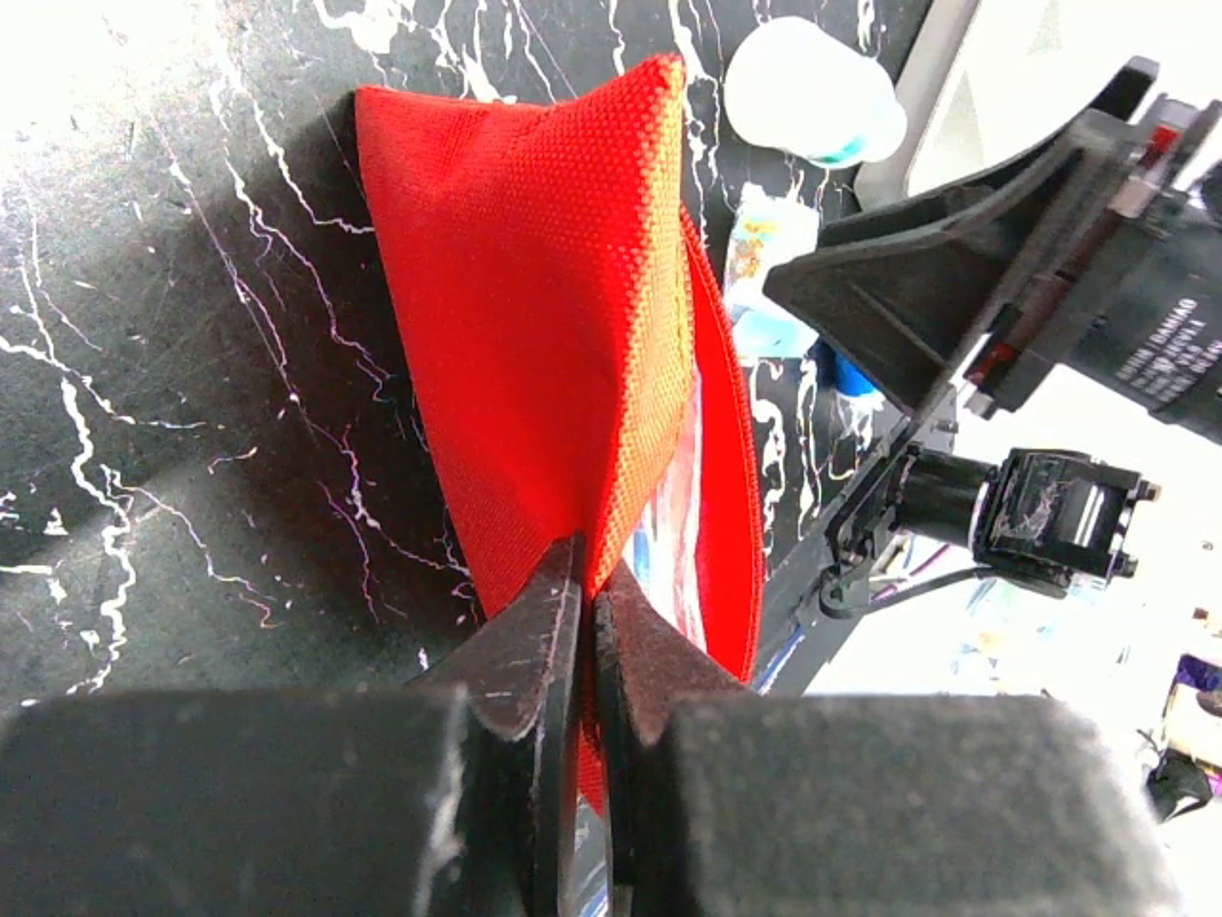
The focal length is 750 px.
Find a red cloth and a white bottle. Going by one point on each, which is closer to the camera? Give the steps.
Red cloth: pixel (558, 304), depth ≈ 12.0 cm
White bottle: pixel (804, 96), depth ≈ 28.9 cm
Comparison: 12.0 < 28.9
Answer: red cloth
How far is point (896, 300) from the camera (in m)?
0.254
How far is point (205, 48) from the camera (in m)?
0.165
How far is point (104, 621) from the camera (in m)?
0.177
